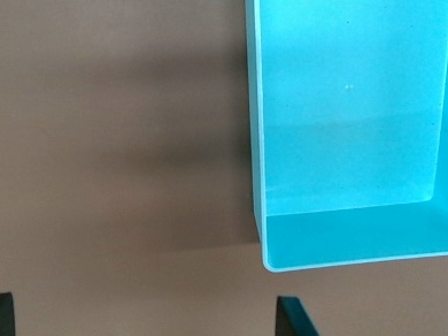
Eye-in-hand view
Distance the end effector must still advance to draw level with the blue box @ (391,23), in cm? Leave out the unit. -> 33.0
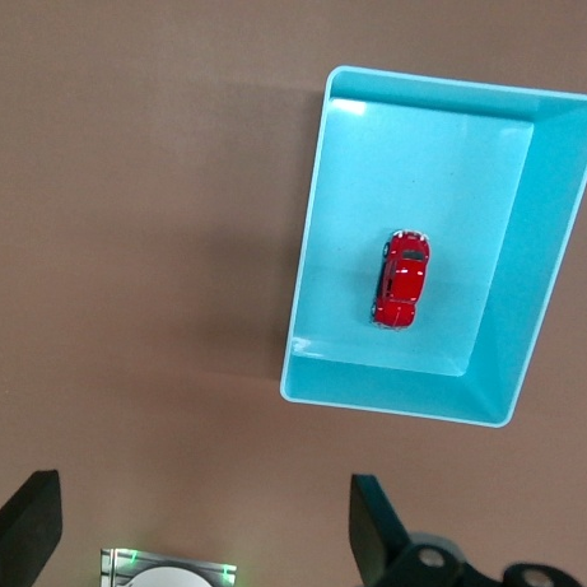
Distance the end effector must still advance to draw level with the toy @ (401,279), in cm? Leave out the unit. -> 37.0
